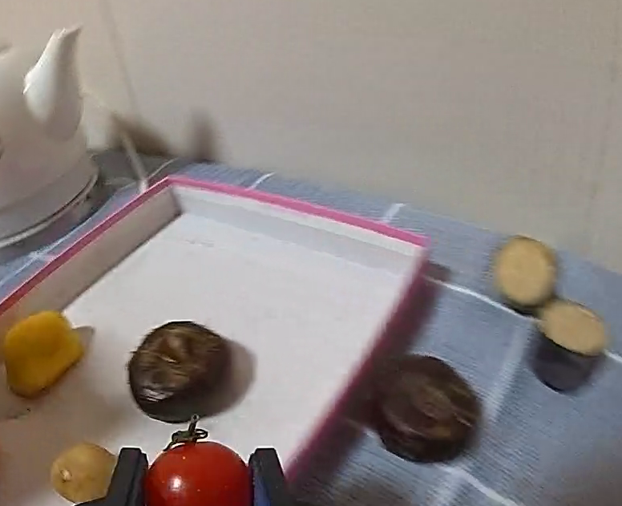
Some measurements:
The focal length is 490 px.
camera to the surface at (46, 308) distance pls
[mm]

About 263 mm.

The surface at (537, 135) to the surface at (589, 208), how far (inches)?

Best guess: 2.2 in.

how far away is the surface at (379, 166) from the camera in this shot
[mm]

It's about 350 mm away.

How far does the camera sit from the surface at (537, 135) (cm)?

I'd estimate 27.6 cm.

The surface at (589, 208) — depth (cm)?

I'd say 27.9 cm.

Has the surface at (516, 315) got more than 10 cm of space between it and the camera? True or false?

True.

